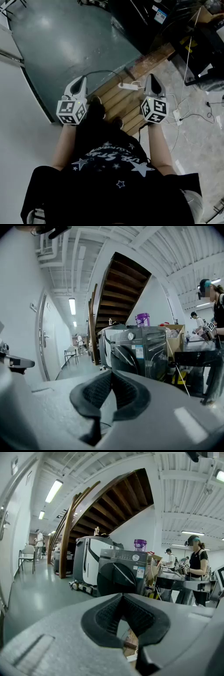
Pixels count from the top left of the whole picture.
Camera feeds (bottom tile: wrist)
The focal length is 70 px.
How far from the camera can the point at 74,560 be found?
1384 millimetres

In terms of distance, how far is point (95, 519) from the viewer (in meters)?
1.708

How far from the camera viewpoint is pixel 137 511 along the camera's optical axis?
186.7 cm

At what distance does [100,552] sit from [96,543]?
0.315 m

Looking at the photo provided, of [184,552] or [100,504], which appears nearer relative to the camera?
[100,504]

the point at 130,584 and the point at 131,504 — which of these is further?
the point at 131,504

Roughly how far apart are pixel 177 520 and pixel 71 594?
4.262 metres

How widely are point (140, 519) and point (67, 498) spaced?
2.566 metres

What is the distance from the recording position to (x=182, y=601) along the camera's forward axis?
70.3 centimetres

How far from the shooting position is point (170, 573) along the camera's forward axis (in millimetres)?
1198

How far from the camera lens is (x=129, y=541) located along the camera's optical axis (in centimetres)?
211.7

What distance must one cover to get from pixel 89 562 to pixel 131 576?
0.801 metres

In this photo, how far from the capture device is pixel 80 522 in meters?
1.627

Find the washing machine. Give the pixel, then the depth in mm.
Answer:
[120, 573], 720 mm

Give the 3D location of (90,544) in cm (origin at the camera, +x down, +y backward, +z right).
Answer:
(-31.8, -119.8, -35.9)

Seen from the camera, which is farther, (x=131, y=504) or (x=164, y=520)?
(x=164, y=520)

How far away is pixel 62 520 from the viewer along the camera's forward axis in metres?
1.978

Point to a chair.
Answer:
(27, 553)

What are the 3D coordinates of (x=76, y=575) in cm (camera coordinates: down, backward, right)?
(21.5, -137.5, -69.1)
